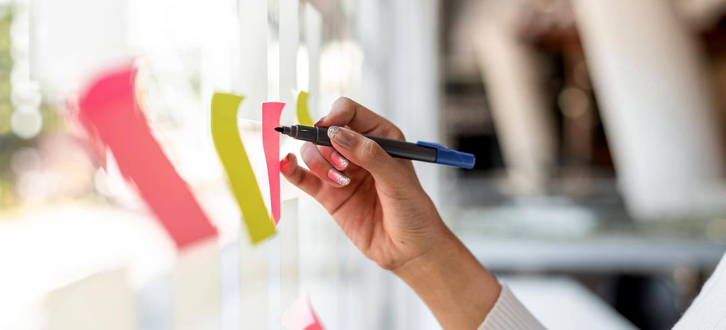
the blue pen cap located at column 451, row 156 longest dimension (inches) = 1.7
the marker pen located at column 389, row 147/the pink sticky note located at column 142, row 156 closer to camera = pink sticky note
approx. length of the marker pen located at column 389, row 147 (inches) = 5.2
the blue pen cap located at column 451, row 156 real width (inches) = 0.4
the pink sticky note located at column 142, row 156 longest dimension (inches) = 3.1
